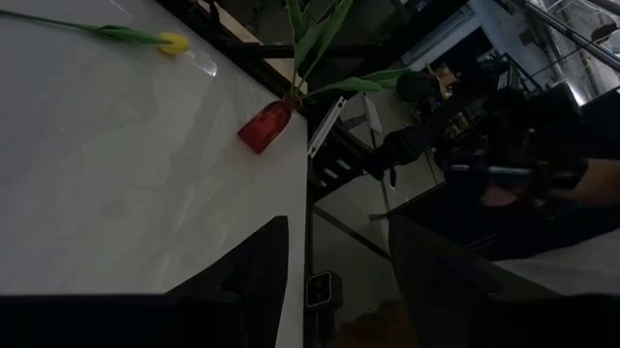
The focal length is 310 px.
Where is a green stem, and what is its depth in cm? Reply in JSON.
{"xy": [44, 19], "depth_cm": 36.8}
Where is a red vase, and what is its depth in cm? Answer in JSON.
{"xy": [262, 130], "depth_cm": 50.5}
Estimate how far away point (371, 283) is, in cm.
206.9
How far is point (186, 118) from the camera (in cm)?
45.7
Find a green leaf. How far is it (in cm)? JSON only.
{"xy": [306, 43], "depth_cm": 47.4}
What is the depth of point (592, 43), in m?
3.77
